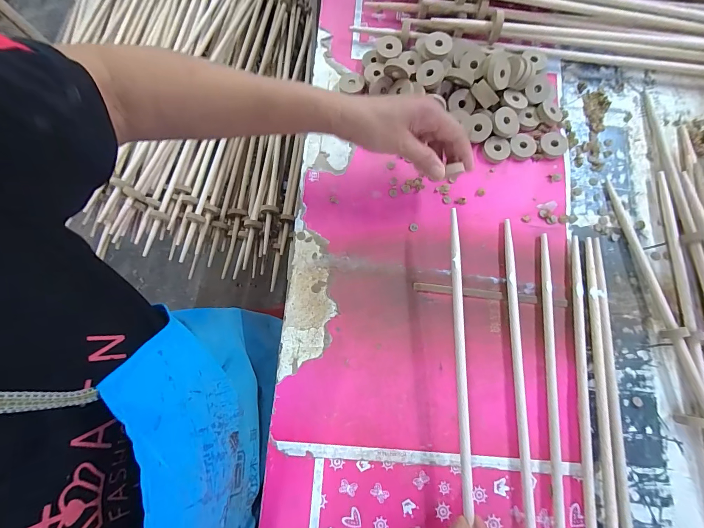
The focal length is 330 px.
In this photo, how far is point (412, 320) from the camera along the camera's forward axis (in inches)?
15.58

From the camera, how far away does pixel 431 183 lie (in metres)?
0.428

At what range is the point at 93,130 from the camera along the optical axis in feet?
0.826

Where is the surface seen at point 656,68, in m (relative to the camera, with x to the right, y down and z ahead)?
(0.429, -0.274, 0.459)

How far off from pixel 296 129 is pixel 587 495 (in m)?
0.503

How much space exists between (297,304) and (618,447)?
1.309ft

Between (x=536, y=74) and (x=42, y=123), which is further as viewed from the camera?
(x=536, y=74)

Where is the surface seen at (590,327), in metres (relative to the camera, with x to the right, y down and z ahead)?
(0.288, 0.077, 0.394)

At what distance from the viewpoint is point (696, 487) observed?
1.174ft

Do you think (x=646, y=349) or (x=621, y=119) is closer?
(x=646, y=349)

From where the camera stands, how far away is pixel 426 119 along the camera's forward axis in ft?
1.071

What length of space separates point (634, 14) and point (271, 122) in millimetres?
513

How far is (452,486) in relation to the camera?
0.358 metres

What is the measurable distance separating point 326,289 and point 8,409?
285 mm

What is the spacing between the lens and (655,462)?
0.364 metres

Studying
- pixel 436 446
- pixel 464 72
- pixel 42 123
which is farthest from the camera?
pixel 464 72

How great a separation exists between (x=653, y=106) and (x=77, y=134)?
26.27 inches

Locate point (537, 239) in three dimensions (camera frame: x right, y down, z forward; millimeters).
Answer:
(236, -32, 415)

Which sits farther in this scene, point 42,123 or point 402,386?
point 402,386

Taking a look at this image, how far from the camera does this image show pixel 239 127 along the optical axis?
1.079 ft

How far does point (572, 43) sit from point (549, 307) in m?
0.369

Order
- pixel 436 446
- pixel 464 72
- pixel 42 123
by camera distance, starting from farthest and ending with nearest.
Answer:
pixel 464 72
pixel 436 446
pixel 42 123

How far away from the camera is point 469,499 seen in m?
0.326
